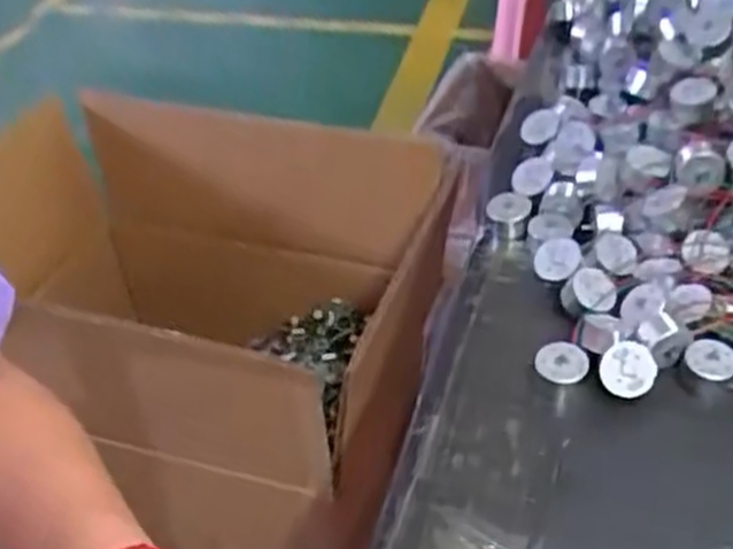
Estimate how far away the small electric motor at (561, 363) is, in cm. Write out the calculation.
Opposite edges: (533, 363), (589, 363)
True size ≈ 2.6 cm
Size in pixels = 589 - 533 = 56 px
Focal length ≈ 860 px
Depth = focal length · true size / size in pixels = 860 · 2.6 / 56 = 39.9 cm
